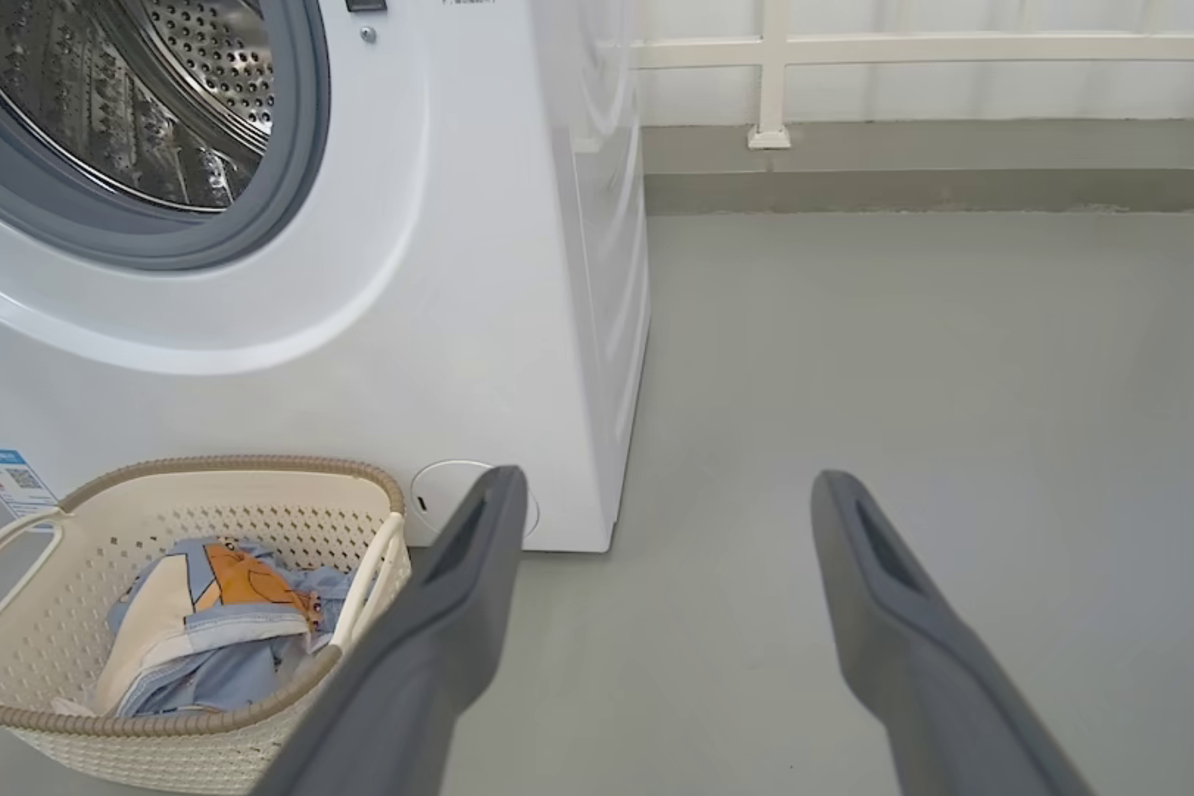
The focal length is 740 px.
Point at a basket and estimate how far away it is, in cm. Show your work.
Pixel: (21, 656)
Edges: (156, 787), (182, 460)
Span in the image = √((182 - 156)² + (787 - 460)²) = 328 px
Real span ≈ 23.5 cm
Depth = focal length · real span / span in the image = 740 · 23.5 / 328 = 53.0 cm
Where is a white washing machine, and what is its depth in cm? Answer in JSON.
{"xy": [178, 80], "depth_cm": 62.2}
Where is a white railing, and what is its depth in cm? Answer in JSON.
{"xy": [806, 50], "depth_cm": 111.0}
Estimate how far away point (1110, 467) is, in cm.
67.4
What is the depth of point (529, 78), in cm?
37.8
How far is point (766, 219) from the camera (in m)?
1.15
